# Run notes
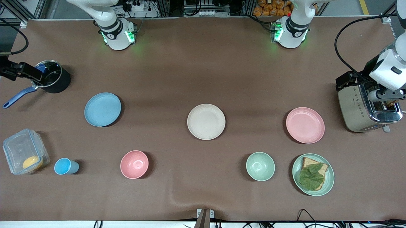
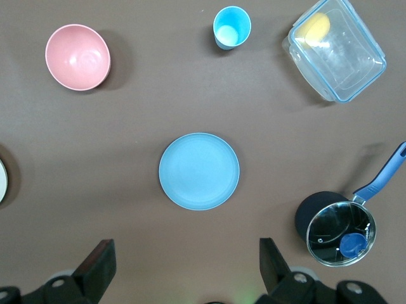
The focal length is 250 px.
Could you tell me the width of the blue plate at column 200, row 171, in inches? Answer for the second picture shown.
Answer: 8.0 inches
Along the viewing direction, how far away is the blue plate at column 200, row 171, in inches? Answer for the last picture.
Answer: 24.7 inches
